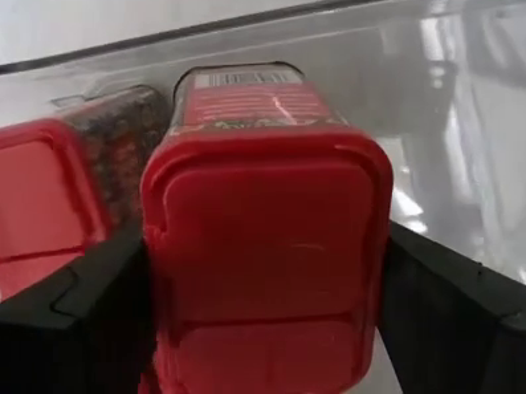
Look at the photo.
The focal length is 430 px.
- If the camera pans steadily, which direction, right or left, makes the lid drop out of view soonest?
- right
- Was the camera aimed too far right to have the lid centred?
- yes
